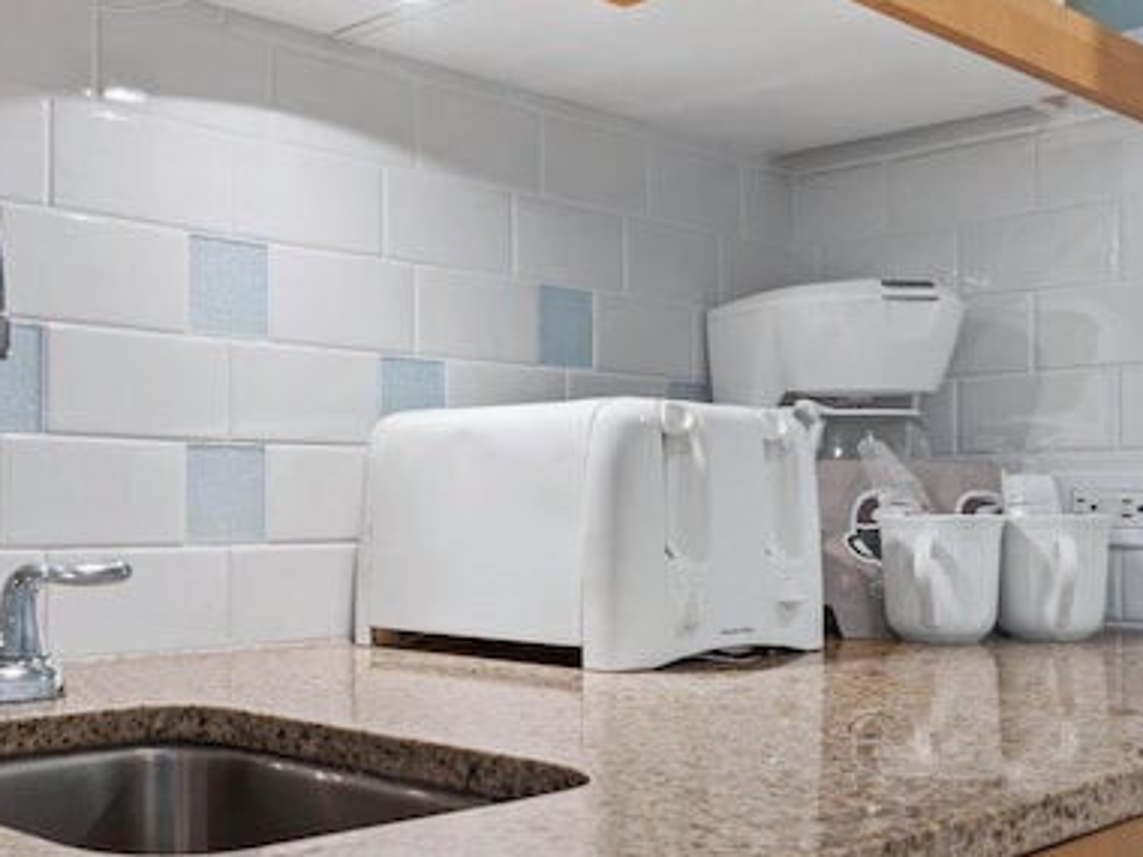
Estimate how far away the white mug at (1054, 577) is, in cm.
154.5
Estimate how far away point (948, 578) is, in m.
1.51
